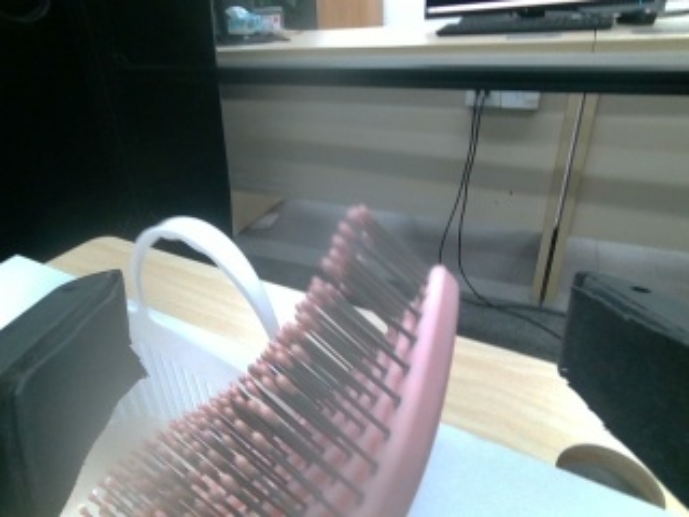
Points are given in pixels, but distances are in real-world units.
> I'm wondering how far point (410, 218) is from point (584, 345).
That's roughly 55.9 in.
> Which of these is closer to the viewer: point (22, 347) or point (179, 300)?
Looks like point (22, 347).
> What's the spatial distance between point (138, 266) and point (535, 57)?
roughly 38.0 in
> What is the depth separation between point (584, 345) and point (455, 455), the farther of the two?
Looks like 6.5 in.
> Camera distance of point (535, 57)?
37.1 in, roughly.
